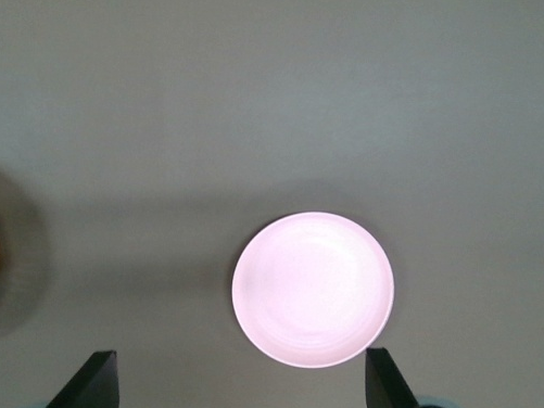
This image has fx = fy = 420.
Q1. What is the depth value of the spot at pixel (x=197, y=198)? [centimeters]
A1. 52 cm

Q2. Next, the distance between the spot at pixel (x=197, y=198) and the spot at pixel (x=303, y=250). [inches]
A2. 6 in

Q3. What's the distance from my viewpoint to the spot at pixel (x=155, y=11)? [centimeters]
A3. 49 cm

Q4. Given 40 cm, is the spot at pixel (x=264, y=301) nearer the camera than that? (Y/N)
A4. N

